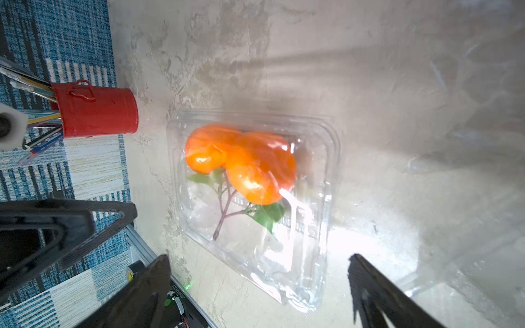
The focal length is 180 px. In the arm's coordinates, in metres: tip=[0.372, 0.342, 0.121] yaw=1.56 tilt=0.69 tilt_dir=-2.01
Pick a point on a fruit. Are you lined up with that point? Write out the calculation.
Fruit: at (255, 167)
Spot straight below the gripper: (326, 201)
Error right in the picture ≈ -0.049 m
Error up in the picture ≈ 0.032 m
Picture right, in the arm's axes = (cos(yaw), sin(yaw)) = (cos(1.56), sin(1.56)) = (0.011, 1.000)
Picture up, in the arm's axes = (-sin(yaw), cos(yaw)) = (-1.000, 0.011)
Move = error right × picture right + error up × picture up = -0.049 × (0.011, 1.000) + 0.032 × (-1.000, 0.011) = (-0.033, -0.049) m
New position = tip + move = (0.372, 0.342) + (-0.033, -0.049) = (0.339, 0.293) m
Length of the move = √((-0.033)² + (-0.049)²) = 0.059 m
Lined up (within 0.02 m)? 0.059 ≥ 0.02, so no
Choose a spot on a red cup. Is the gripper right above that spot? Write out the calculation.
Red cup: at (96, 112)
Spot straight below the gripper: (326, 201)
Error right in the picture ≈ -0.407 m
Error up in the picture ≈ 0.085 m
Picture right, in the arm's axes = (cos(yaw), sin(yaw)) = (cos(1.56), sin(1.56)) = (0.011, 1.000)
Picture up, in the arm's axes = (-sin(yaw), cos(yaw)) = (-1.000, 0.011)
Move = error right × picture right + error up × picture up = -0.407 × (0.011, 1.000) + 0.085 × (-1.000, 0.011) = (-0.089, -0.406) m
New position = tip + move = (0.372, 0.342) + (-0.089, -0.406) = (0.283, -0.064) m
Length of the move = √((-0.089)² + (-0.406)²) = 0.416 m
Lined up (within 0.02 m)? 0.416 ≥ 0.02, so no
